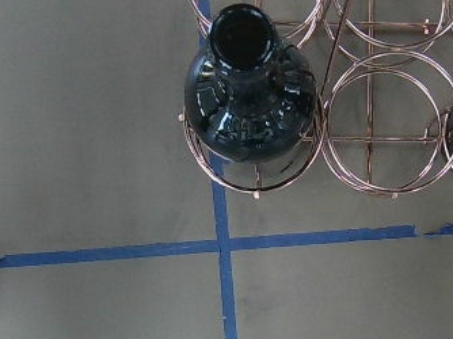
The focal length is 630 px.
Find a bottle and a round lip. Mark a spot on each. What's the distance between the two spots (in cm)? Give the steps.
Bottle: pixel (251, 83), depth ≈ 26.4 cm
Round lip: pixel (247, 15), depth ≈ 23.9 cm
Difference in the image plane ≈ 1.9 cm
Depth difference = 26.4 - 23.9 = 2.5 cm
Distance = √(difference in the image plane² + depth difference²) = √(1.9² + 2.5²) = 3.1 cm
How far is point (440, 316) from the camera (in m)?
0.513
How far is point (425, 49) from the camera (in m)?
0.487
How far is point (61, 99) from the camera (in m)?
0.489
